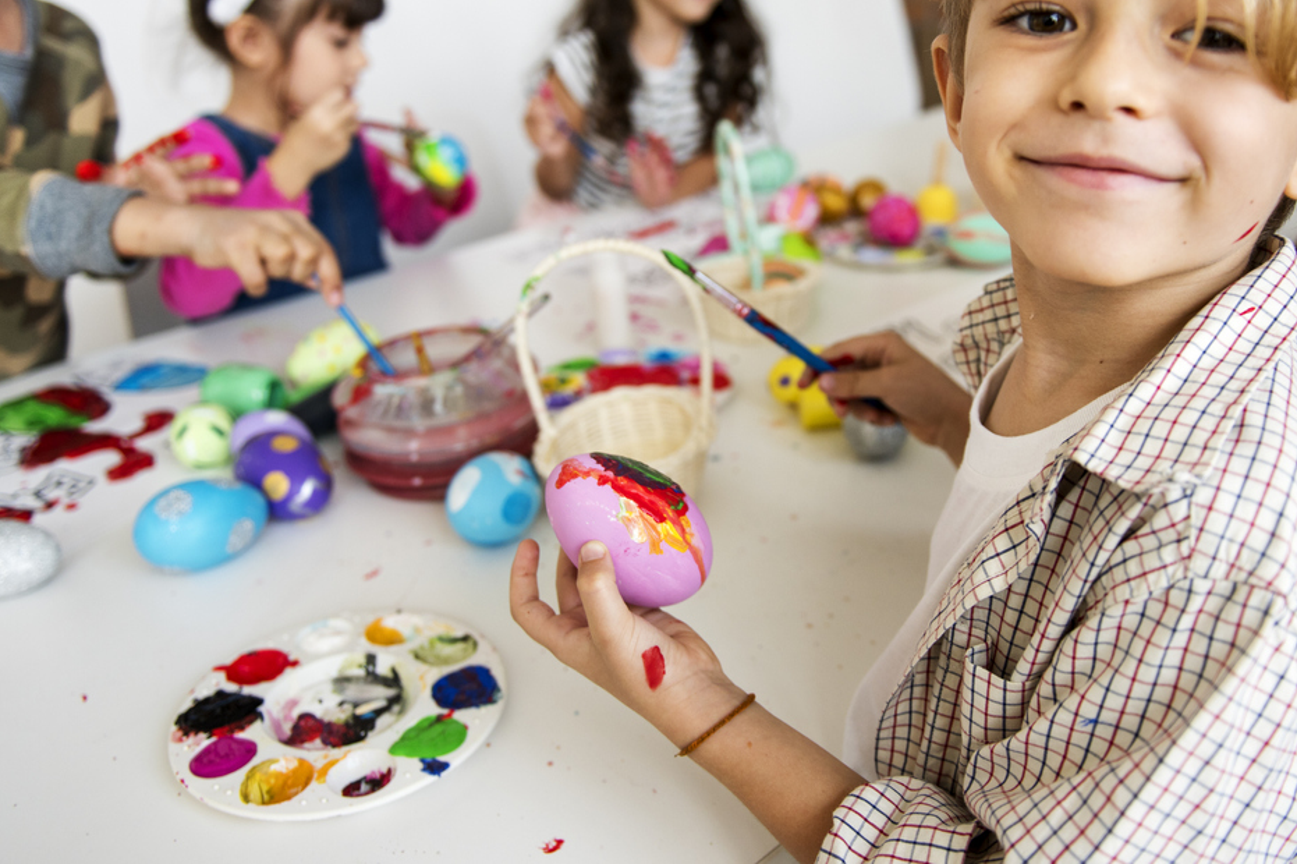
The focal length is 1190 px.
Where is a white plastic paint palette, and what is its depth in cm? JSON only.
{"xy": [337, 716], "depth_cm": 51.6}
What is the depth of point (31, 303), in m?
0.933
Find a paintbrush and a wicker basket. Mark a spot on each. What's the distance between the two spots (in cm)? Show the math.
Paintbrush: pixel (759, 322), depth ≈ 62.7 cm
Wicker basket: pixel (626, 409), depth ≈ 68.8 cm
Offset in the image plane ≈ 9.3 cm
Depth offset = 68.8 − 62.7 = 6.1 cm
Straight-line distance = √(offset in the image plane² + depth offset²) = √(9.3² + 6.1²) = 11.1 cm
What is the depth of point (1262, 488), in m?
0.384
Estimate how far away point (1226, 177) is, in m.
0.416
